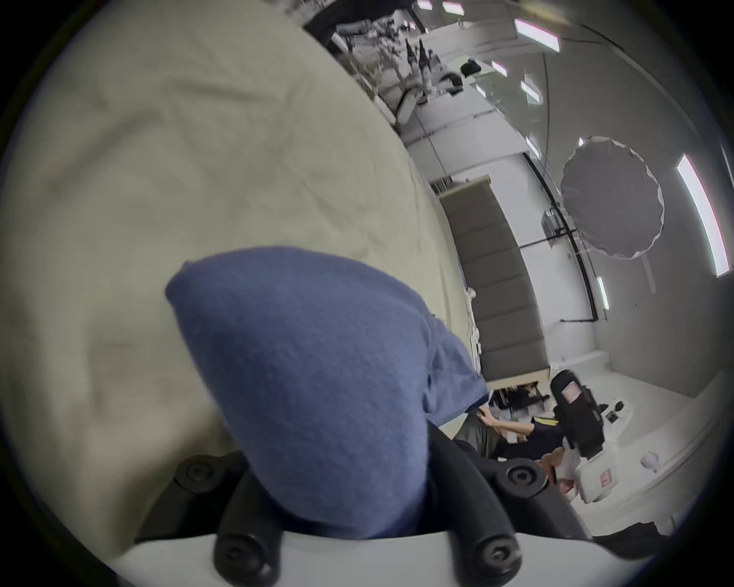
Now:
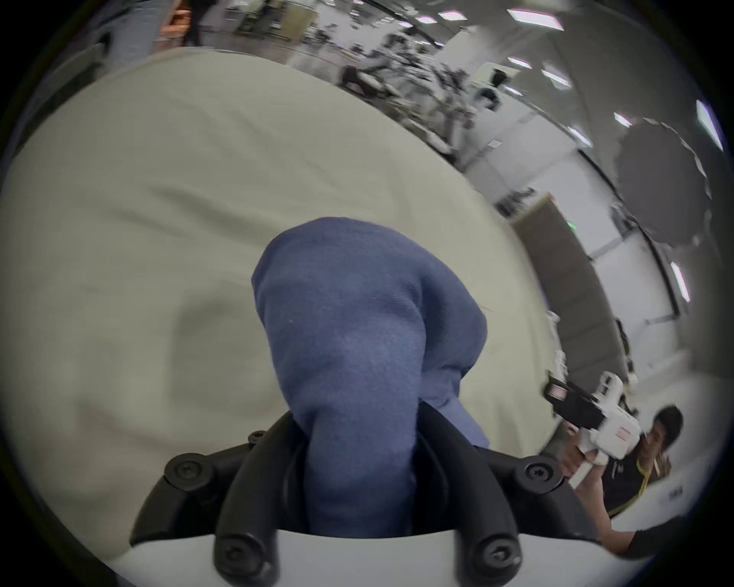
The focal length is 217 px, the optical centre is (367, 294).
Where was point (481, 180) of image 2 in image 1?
[421, 160]
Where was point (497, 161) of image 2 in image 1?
[441, 146]
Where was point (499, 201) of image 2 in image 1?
[433, 182]
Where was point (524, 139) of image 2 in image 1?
[475, 132]
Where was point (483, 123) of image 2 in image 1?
[438, 107]
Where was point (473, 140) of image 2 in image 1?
[423, 119]
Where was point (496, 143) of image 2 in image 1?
[445, 129]
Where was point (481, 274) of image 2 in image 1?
[384, 206]
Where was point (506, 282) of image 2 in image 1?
[419, 235]
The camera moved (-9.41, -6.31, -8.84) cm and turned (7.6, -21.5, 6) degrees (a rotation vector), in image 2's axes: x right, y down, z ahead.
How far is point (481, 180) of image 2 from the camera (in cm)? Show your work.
Same point in image 1: (421, 160)
Lens distortion: too large to triangulate
Estimated depth ≈ 264.9 cm
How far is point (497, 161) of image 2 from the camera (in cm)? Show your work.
Same point in image 1: (441, 146)
Lens distortion: too large to triangulate
Estimated depth ≈ 239.5 cm
